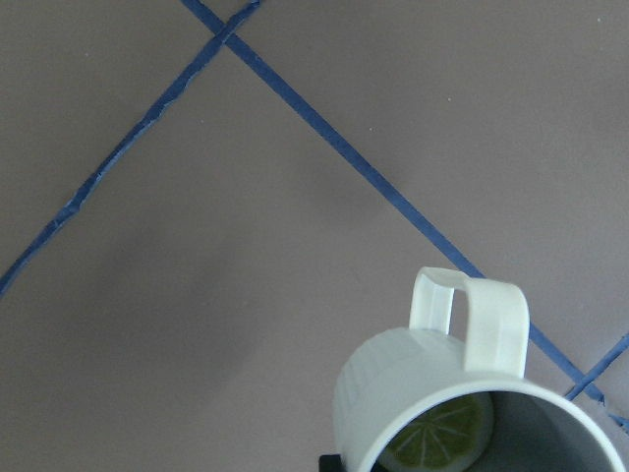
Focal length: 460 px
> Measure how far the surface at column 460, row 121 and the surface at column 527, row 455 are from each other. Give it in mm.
Best guess: 245mm.
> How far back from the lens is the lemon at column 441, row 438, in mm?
I'd estimate 177mm.
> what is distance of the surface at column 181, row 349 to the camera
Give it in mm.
It's about 355mm away.
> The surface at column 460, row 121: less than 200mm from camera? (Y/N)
N
